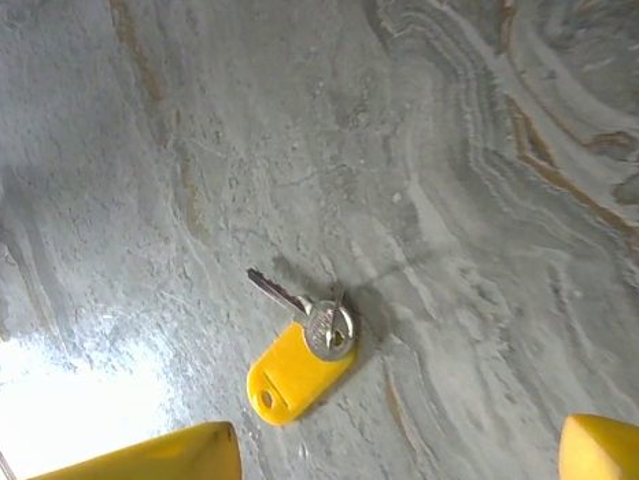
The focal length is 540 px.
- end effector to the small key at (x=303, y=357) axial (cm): 6.3
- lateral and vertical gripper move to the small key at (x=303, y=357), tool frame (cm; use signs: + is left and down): [2.8, 2.9]
